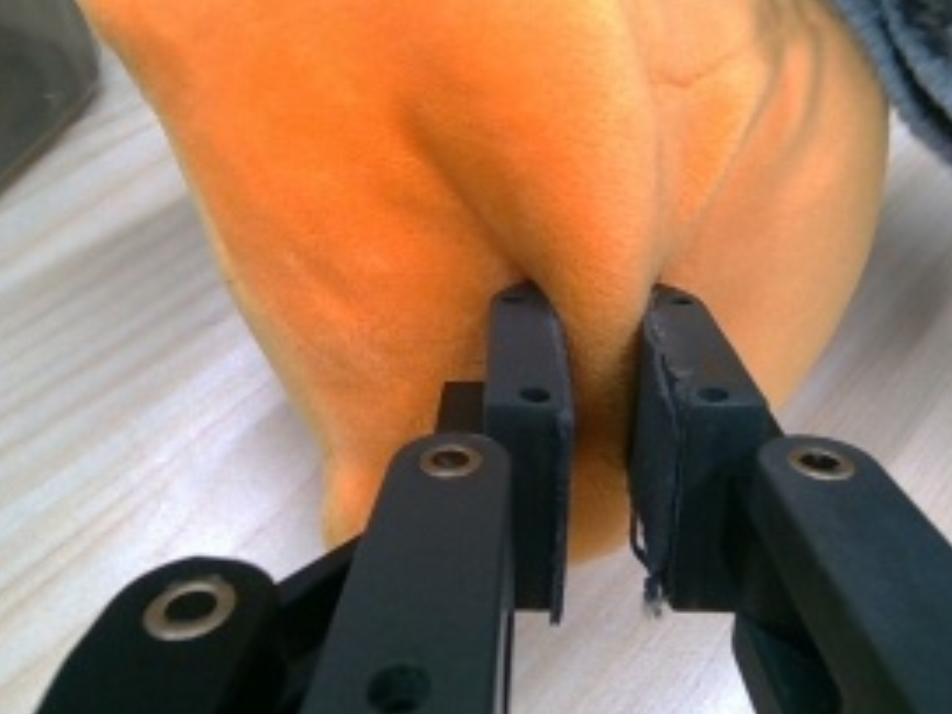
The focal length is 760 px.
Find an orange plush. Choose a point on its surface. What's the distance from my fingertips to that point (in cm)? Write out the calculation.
Where the fingertips would meet: at (594, 351), depth ≈ 11.2 cm
Orange plush: at (495, 89), depth ≈ 8.4 cm
Forward = object depth − fingertip depth = 8.4 − 11.2 = -2.8 cm
Right of the fingertips ≈ -1.4 cm
Down from the fingertips ≈ -3.1 cm
Total distance = √(forward² + right² + down²) = √((-2.8)² + (-1.4)² + (-3.1)²) = 4.4 cm
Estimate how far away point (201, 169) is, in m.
0.10
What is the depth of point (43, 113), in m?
0.20
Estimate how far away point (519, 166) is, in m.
0.09
